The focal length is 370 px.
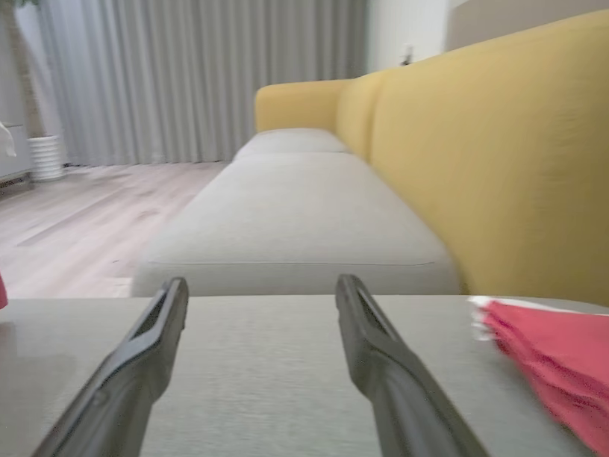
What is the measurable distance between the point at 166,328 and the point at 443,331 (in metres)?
0.317

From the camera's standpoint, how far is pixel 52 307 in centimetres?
36.9

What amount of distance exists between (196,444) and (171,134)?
12.050 ft

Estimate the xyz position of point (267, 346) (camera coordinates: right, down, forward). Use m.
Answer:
(-0.031, 0.100, 0.304)

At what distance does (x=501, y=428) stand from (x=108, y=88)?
13.042 feet

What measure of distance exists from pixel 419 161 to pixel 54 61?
3.776 metres

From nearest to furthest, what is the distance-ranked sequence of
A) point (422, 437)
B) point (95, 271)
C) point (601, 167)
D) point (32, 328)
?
point (422, 437)
point (32, 328)
point (601, 167)
point (95, 271)

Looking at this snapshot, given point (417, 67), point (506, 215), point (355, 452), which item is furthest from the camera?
point (417, 67)

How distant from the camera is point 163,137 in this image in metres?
3.515

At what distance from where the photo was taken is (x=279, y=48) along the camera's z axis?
3.352m

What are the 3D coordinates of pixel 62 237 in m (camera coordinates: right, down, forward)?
(-1.151, 0.039, 1.623)

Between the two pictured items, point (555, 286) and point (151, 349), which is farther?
point (555, 286)

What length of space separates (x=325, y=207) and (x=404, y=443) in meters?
0.703

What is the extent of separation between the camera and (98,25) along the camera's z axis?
321.2cm

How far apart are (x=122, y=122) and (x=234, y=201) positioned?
3.243 m

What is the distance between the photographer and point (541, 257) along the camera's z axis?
526 mm

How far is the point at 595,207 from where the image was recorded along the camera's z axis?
1.608 feet

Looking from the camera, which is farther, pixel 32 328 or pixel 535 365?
pixel 32 328

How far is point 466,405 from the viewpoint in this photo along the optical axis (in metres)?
0.254

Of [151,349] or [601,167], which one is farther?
[601,167]

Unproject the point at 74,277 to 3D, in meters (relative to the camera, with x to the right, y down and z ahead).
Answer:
(-0.841, 0.176, 1.243)

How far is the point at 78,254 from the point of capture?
1432mm

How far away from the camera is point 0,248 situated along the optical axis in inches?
58.81
